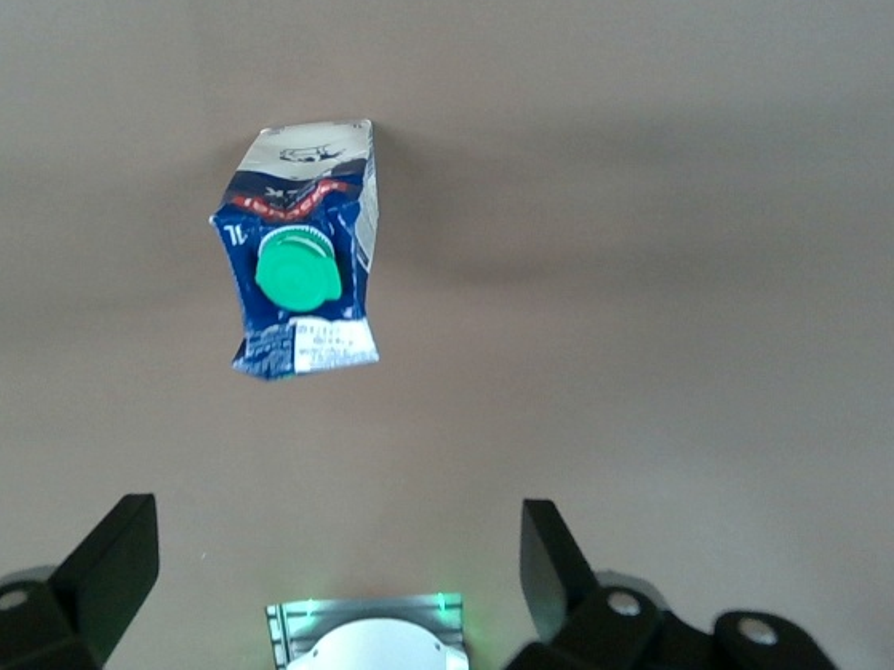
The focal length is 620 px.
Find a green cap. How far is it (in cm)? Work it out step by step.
Location: (298, 274)
Edges: (297, 226), (297, 311)
Apparent size = 311 - 226 = 85 px
Real size ≈ 3.4 cm
Depth = focal length · real size / apparent size = 620 · 3.4 / 85 = 24.8 cm
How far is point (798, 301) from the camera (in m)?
0.480
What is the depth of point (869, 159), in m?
0.434
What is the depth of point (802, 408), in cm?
52.6
